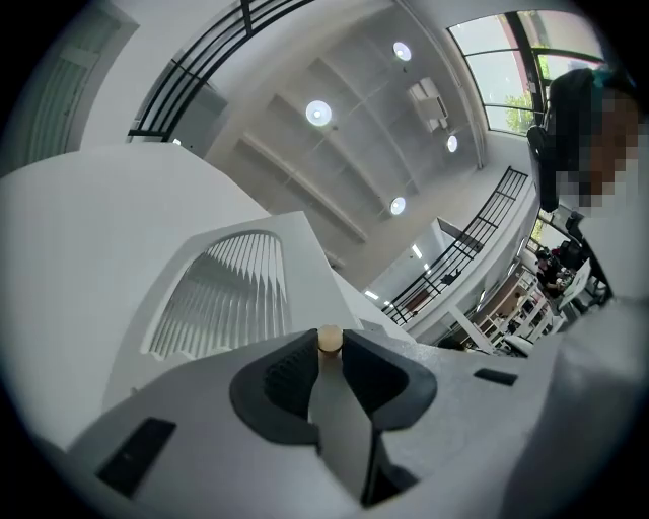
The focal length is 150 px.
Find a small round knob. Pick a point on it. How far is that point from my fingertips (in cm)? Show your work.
Where the fingertips would meet: pixel (337, 326), depth ≈ 11.0 cm
Small round knob: pixel (330, 341), depth ≈ 9.0 cm
Forward = object depth − fingertip depth = 9.0 − 11.0 = -2.0 cm
Right of the fingertips ≈ -0.6 cm
Down from the fingertips ≈ 0.1 cm
Distance = √(forward² + right² + down²) = √((-2.0)² + (-0.6)² + 0.1²) = 2.1 cm
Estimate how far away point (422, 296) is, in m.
4.05
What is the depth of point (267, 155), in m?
3.47
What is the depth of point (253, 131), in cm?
303.5
